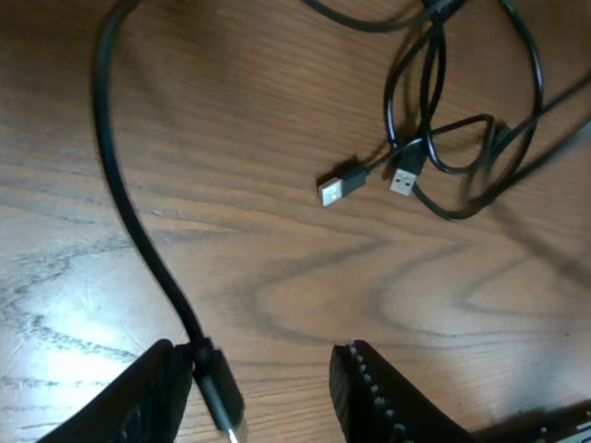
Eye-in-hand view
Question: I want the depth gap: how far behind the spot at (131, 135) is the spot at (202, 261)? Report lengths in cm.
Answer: 3.4 cm.

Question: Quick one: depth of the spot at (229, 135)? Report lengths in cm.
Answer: 18.4 cm.

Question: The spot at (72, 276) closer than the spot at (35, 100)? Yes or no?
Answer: No.

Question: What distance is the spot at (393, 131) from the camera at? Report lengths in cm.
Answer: 23.5 cm.

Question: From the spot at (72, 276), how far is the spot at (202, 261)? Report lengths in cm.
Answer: 5.9 cm.

